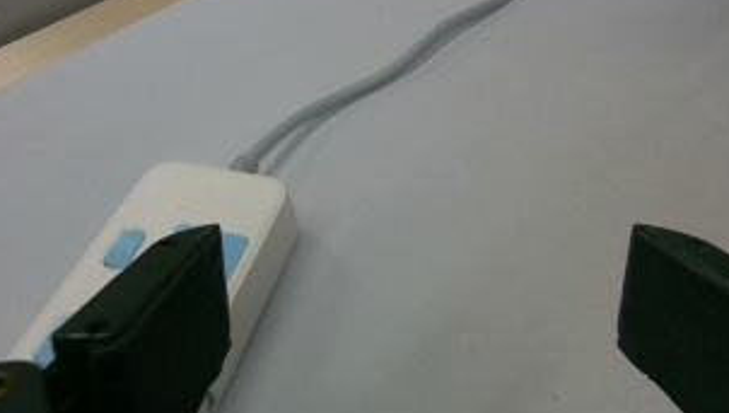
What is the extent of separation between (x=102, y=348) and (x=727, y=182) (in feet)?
0.907

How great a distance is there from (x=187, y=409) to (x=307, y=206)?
0.592ft

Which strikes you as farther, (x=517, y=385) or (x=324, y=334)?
(x=324, y=334)

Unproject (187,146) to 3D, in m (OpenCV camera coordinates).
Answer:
(-0.099, -0.034, 0.297)

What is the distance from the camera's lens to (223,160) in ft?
0.940

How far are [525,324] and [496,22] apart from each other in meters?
0.224

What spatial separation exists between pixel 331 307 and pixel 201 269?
0.137 m

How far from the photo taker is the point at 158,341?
0.074 m

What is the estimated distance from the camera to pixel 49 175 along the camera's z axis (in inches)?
11.52

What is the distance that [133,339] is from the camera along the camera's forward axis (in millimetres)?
69

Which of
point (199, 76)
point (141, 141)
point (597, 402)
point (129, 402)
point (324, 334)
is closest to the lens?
point (129, 402)

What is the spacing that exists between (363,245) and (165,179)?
93mm

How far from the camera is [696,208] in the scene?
237 mm

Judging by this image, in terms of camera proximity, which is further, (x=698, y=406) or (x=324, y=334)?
(x=324, y=334)

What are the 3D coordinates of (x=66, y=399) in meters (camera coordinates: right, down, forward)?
(-0.038, 0.025, 0.067)

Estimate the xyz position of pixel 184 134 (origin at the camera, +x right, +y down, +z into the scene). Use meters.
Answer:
(-0.102, -0.041, 0.304)

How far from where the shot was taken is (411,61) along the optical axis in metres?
0.325

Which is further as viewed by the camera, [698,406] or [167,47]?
[167,47]

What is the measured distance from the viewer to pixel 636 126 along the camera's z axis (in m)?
0.275

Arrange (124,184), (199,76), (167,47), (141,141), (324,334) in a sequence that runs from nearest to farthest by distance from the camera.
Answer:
1. (324,334)
2. (124,184)
3. (141,141)
4. (199,76)
5. (167,47)

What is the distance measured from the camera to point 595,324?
0.205 meters

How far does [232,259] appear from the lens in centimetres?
20.5

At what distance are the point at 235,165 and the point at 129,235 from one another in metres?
0.059
